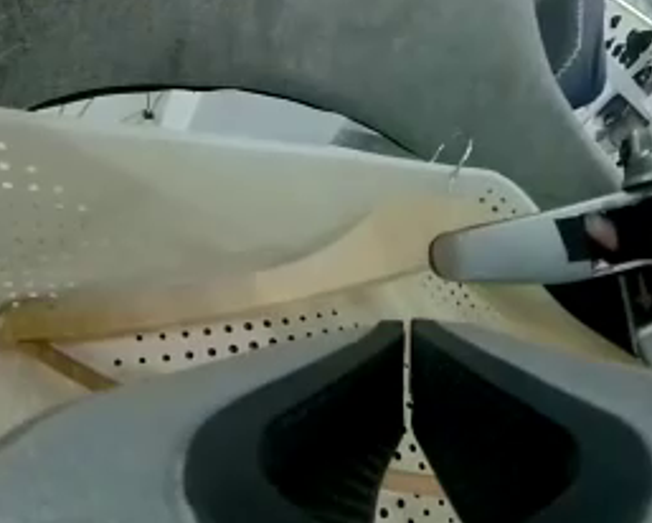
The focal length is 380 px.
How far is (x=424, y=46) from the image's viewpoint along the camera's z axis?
0.265 m

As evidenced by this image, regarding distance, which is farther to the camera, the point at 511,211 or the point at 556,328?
the point at 511,211

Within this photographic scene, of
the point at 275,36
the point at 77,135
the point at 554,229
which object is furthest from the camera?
the point at 275,36

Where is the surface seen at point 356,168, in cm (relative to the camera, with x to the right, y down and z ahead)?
(1.6, -5.1, 20.9)

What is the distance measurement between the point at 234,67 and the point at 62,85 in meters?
0.116

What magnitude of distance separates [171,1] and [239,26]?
53 millimetres

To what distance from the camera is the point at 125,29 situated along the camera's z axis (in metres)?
0.179

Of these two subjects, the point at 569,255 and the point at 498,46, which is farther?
the point at 498,46

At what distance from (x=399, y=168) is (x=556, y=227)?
0.326 feet

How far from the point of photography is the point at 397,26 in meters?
0.254

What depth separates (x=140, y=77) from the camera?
0.704 feet

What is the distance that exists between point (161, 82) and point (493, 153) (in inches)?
10.59

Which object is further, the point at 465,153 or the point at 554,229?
the point at 465,153

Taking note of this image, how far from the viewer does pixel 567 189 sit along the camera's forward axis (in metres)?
0.282

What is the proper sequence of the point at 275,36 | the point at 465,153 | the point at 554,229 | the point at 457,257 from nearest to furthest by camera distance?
the point at 554,229
the point at 457,257
the point at 275,36
the point at 465,153

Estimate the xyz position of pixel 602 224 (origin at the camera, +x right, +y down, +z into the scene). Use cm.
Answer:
(12.4, -1.0, 14.7)

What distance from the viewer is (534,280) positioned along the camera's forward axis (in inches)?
6.81

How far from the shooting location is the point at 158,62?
213 millimetres

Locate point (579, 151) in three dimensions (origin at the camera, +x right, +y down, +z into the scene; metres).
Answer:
(0.209, -0.081, 0.264)

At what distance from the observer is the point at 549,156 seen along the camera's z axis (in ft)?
0.916

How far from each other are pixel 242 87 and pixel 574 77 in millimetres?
663

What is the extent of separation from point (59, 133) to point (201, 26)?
0.124 metres

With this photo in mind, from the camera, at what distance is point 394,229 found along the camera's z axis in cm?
23.0
